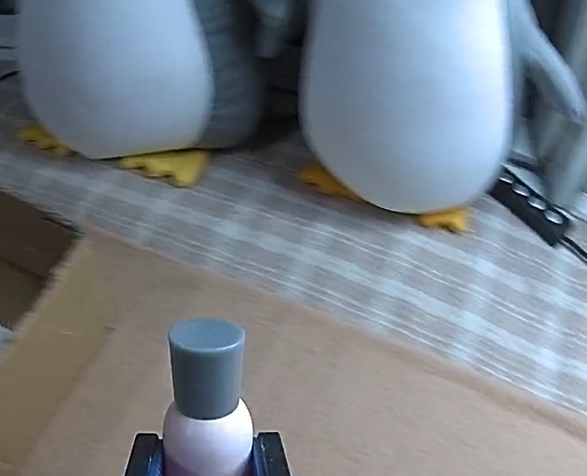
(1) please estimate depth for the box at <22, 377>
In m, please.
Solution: 0.192 meters
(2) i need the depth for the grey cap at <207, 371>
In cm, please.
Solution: 9.5 centimeters
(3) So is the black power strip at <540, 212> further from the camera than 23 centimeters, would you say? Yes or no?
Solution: yes
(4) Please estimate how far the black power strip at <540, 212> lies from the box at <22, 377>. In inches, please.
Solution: 12.1 inches
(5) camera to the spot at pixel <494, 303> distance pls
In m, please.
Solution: 0.284 meters
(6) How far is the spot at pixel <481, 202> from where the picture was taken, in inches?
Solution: 13.2 inches
